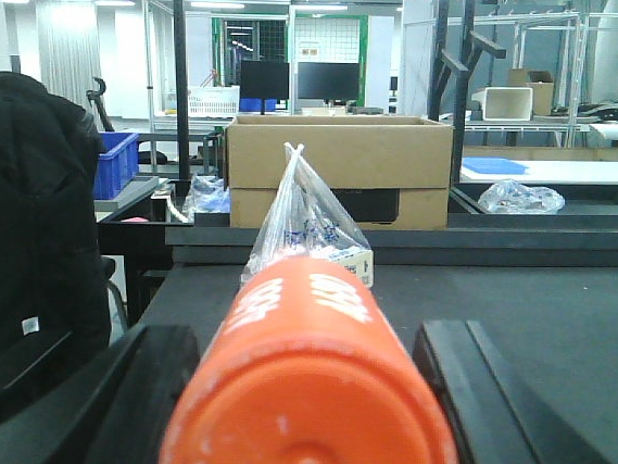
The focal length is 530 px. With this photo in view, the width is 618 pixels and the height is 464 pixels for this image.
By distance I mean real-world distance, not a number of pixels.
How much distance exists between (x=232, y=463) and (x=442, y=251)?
104.8cm

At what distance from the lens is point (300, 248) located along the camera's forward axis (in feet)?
2.755

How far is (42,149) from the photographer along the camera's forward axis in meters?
1.044

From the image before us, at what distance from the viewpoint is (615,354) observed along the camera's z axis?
2.560ft

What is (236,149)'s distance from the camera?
3.286 ft

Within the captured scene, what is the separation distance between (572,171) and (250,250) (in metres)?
1.809

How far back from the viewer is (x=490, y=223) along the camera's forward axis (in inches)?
49.37

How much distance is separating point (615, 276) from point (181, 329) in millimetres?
1149

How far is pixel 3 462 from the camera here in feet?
0.210

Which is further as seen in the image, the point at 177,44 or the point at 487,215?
the point at 177,44

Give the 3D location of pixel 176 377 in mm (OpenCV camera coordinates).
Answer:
(-22, 24, 91)

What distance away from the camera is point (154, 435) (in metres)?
0.078

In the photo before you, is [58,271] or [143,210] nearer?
[58,271]

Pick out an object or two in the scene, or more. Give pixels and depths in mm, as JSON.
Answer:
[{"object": "white-lettered orange cylinder", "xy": [304, 413], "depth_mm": 78}]

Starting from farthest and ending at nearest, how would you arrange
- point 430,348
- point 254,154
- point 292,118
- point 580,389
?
point 292,118
point 254,154
point 580,389
point 430,348

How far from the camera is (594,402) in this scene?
666 mm

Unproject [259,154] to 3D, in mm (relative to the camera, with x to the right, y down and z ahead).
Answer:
(-95, -147, 1007)

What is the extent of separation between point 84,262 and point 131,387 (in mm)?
1089
